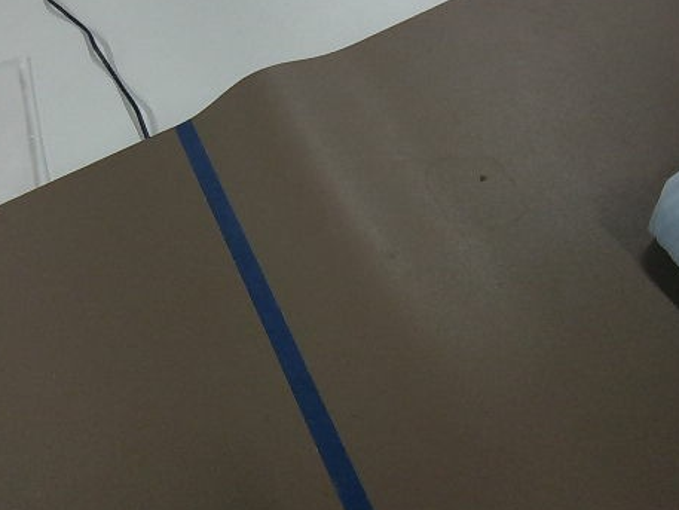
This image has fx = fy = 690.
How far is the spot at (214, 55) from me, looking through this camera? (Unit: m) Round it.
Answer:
0.55 m.
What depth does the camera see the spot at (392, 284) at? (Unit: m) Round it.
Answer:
0.31 m.
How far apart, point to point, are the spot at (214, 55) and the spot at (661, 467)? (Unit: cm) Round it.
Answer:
44 cm.
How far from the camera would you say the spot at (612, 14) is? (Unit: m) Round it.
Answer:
0.37 m.
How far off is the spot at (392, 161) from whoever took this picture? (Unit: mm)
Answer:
348 mm.
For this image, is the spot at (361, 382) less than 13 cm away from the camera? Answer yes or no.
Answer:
No.
